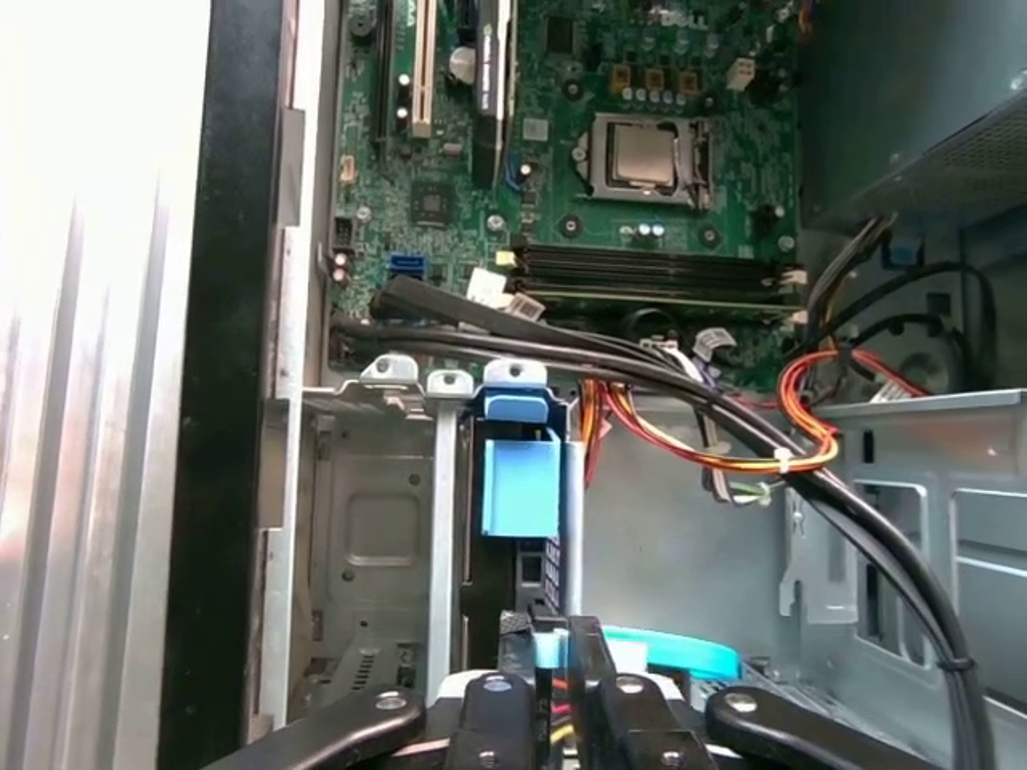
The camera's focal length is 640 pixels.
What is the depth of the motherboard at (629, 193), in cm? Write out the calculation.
True size ≈ 24.3 cm
Endpoints: (336, 193), (795, 193)
Size in pixels = 795 - 336 = 459 px
Depth = focal length · true size / size in pixels = 640 · 24.3 / 459 = 33.9 cm
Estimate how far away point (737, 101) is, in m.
0.343
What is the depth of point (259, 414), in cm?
15.0
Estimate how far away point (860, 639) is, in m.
0.282
